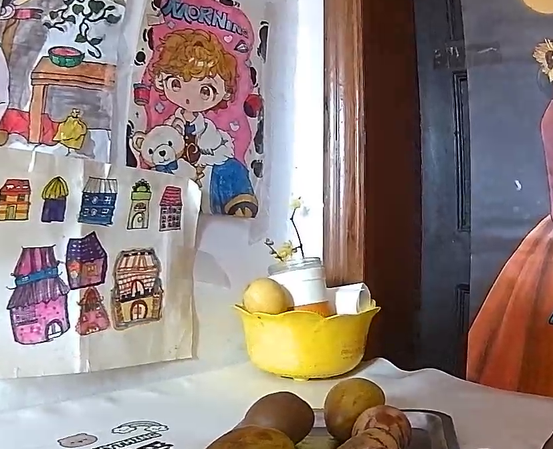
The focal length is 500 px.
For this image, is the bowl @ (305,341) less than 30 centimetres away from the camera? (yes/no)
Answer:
No
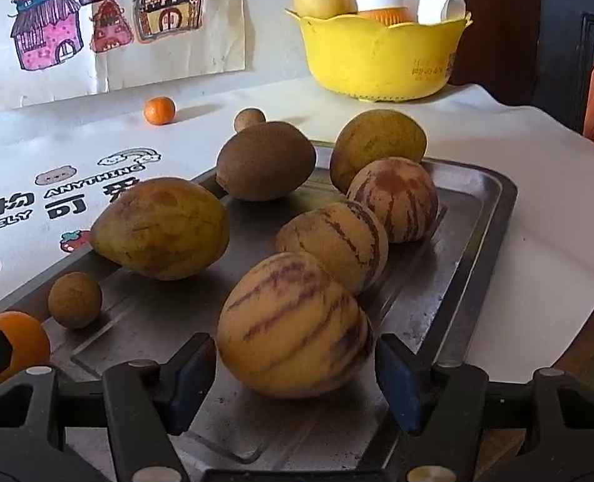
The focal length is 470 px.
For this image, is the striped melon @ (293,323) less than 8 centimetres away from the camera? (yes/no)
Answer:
No
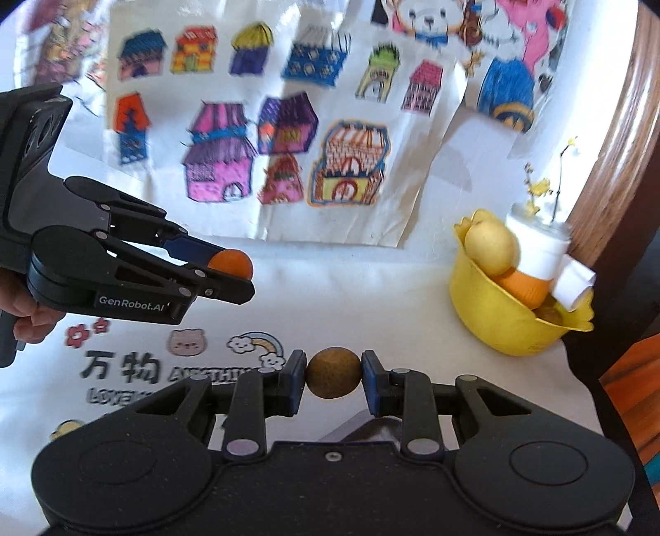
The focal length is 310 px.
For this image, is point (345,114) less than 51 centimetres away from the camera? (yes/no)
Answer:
Yes
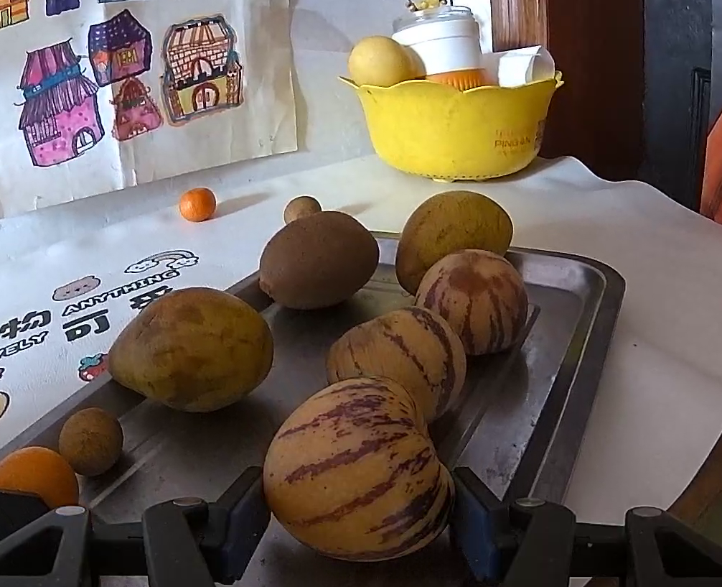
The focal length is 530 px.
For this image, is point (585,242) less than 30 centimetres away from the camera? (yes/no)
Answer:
No
